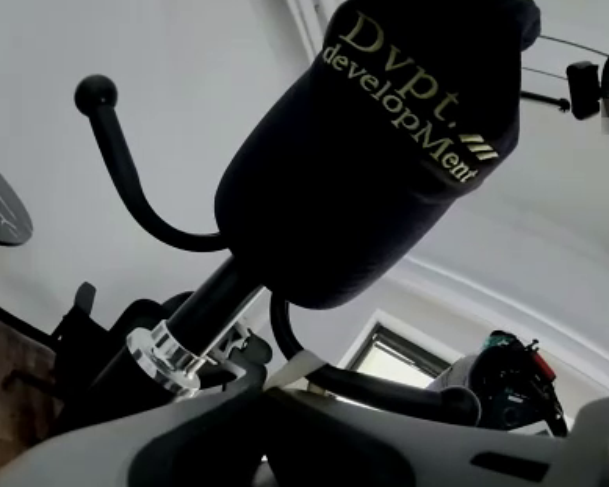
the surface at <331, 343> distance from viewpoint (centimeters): 173
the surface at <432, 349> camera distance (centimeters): 171
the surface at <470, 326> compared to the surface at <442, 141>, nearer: surface at <442, 141>
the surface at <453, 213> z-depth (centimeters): 210
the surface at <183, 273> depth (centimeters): 159
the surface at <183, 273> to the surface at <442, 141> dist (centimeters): 179
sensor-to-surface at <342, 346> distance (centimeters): 171
